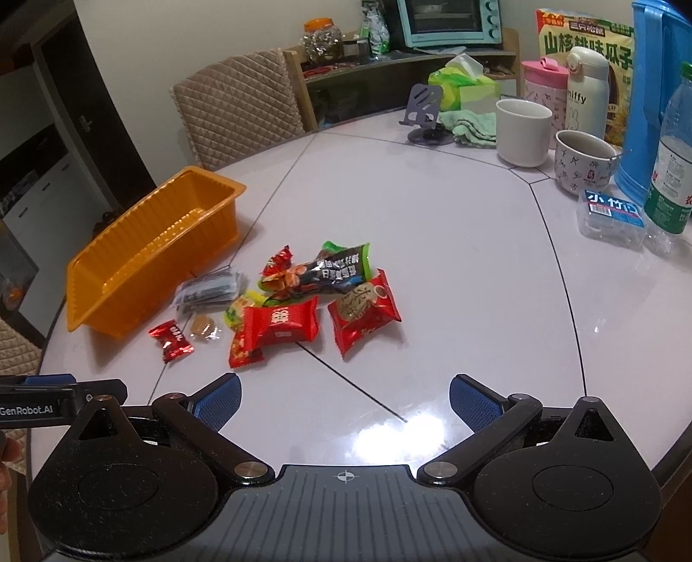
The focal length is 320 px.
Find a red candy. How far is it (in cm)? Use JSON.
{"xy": [169, 334], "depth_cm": 30.0}
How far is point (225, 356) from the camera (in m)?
0.286
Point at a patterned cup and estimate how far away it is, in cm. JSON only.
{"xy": [584, 161], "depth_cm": 27.6}
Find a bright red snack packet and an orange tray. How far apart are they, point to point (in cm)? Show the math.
Bright red snack packet: pixel (368, 307), depth ≈ 24.7 cm
Orange tray: pixel (126, 278), depth ≈ 29.3 cm
Gap in the image plane ≈ 25.9 cm
Depth gap = 29.3 − 24.7 = 4.6 cm
Total distance = √(gap in the image plane² + depth gap²) = √(25.9² + 4.6²) = 26.3 cm
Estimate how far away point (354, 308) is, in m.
0.247
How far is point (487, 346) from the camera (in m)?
0.238
